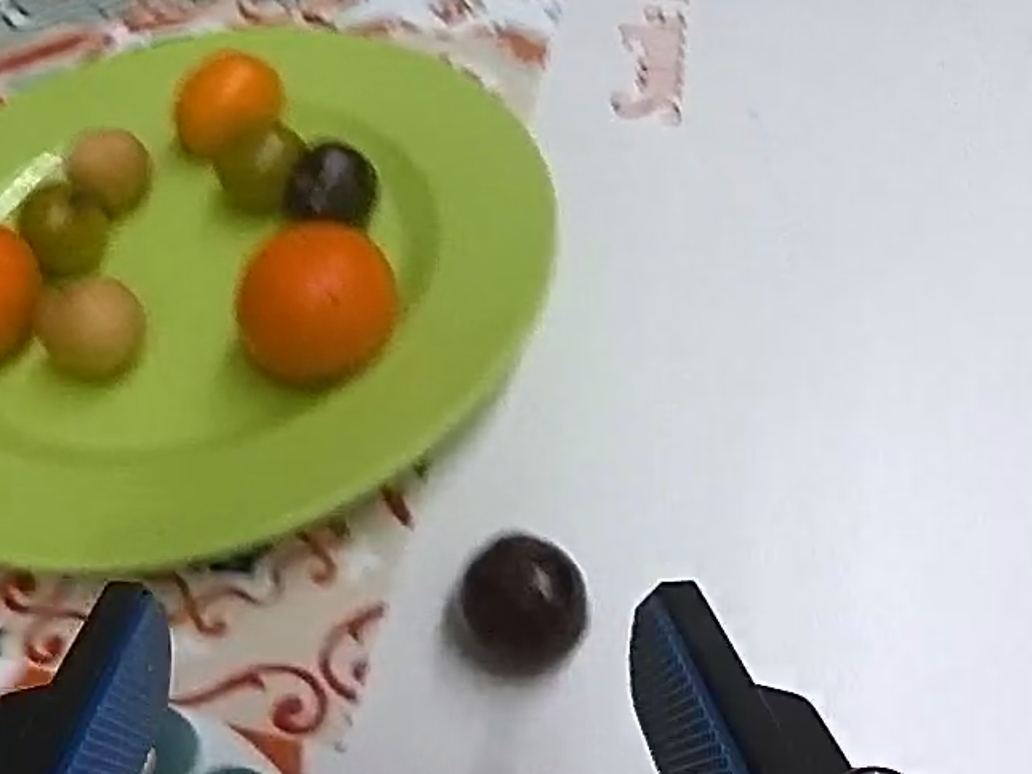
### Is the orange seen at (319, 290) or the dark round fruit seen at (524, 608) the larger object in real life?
orange

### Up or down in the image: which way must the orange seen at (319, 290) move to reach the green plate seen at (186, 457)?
down

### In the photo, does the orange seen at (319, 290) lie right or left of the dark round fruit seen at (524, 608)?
left

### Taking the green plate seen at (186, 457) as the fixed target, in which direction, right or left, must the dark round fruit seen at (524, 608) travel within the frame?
left

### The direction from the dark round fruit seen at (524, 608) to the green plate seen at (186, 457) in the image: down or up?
up

